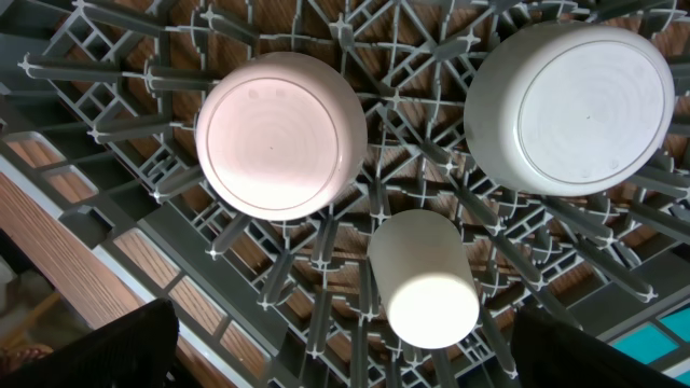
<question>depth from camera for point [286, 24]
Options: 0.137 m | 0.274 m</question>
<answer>0.274 m</answer>
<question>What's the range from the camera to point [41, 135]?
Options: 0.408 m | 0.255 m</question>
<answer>0.255 m</answer>
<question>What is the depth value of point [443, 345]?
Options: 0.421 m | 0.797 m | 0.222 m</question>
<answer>0.222 m</answer>
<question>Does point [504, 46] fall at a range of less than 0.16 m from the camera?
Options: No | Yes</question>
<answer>No</answer>
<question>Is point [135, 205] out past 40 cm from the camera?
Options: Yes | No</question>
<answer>No</answer>
